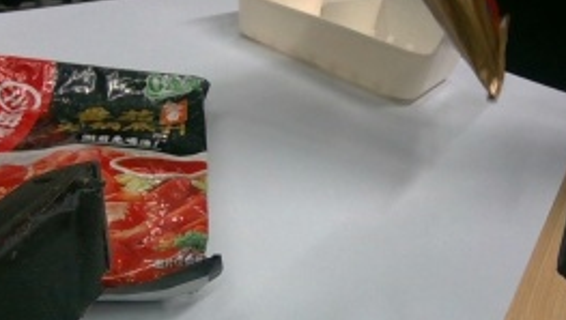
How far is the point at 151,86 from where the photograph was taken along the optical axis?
0.321m

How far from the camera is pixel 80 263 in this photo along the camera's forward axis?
7.7cm

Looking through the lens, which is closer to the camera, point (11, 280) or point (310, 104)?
point (11, 280)

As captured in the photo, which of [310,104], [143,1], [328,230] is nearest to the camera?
[328,230]

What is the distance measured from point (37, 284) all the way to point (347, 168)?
269 millimetres

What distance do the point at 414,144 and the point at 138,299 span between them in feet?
0.845

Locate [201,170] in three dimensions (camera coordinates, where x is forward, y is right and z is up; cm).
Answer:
(24.7, -4.3, -0.6)

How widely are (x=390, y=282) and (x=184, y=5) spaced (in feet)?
1.496

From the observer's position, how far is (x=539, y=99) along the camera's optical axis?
1.663 ft

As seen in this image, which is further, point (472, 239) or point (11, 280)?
point (472, 239)

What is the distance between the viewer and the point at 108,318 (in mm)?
193

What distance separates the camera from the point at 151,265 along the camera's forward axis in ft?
0.596

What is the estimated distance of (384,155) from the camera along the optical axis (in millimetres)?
348

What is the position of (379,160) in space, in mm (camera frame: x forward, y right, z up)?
(340, 71, 0)

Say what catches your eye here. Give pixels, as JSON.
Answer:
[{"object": "divided white tray", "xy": [351, 28]}]

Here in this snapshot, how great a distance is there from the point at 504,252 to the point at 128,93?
260 millimetres

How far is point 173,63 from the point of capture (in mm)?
421

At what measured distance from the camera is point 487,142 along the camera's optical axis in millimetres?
397
